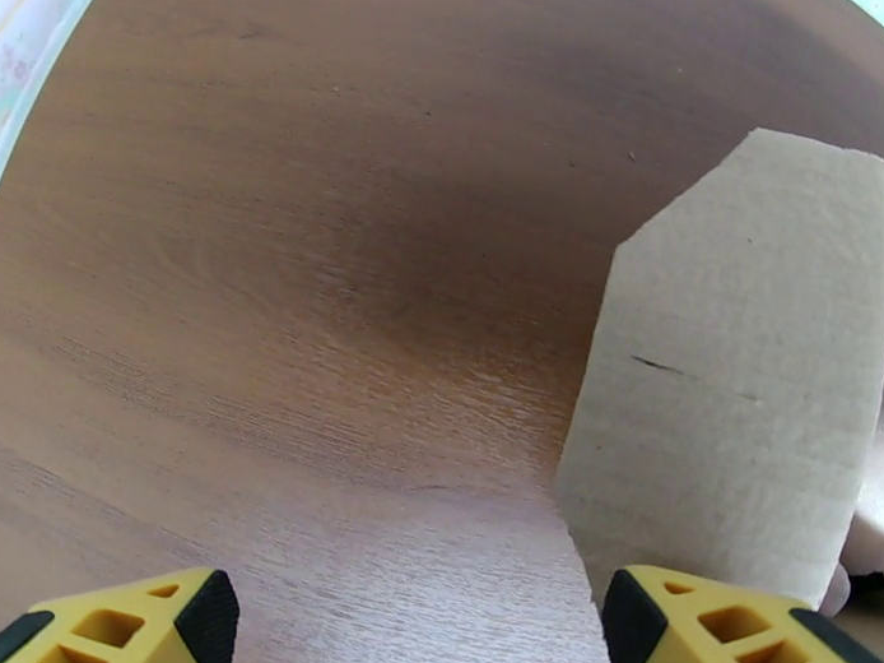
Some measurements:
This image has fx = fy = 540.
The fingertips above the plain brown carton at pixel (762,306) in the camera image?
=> no
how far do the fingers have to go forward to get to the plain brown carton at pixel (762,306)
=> 0.024 m
